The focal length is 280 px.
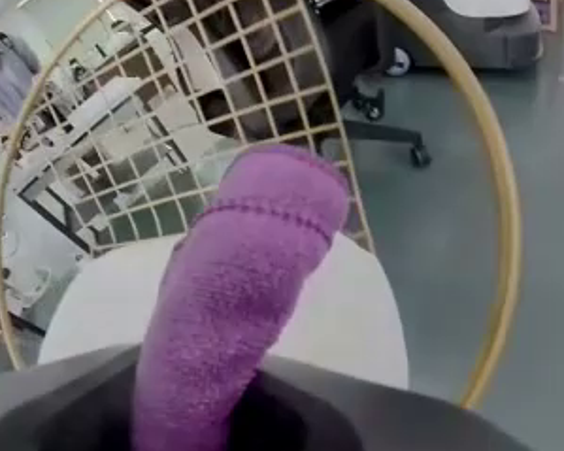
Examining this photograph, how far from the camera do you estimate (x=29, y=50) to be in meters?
0.84

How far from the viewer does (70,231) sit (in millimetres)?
1024

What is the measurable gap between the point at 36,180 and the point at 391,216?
124.0 cm

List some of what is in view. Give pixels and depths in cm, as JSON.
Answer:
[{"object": "purple cloth", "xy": [231, 336], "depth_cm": 6.9}]

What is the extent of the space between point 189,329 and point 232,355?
1.3cm

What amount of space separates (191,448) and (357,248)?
229 millimetres

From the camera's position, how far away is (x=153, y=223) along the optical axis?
113.0 centimetres

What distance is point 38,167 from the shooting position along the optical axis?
0.80m

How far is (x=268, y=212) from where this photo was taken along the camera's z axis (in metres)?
0.08

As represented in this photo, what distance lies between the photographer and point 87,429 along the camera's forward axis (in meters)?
0.05

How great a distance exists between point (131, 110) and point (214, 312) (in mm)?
1166

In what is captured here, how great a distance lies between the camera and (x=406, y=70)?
1.16 metres

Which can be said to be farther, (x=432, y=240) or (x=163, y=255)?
(x=432, y=240)

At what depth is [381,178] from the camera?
2.962 ft

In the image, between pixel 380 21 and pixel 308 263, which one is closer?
pixel 308 263

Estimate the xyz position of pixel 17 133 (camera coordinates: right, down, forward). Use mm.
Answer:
(-348, -128, 260)

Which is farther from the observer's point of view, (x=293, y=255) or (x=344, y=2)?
(x=344, y=2)

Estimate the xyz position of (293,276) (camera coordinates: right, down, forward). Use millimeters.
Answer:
(3, 13, 76)
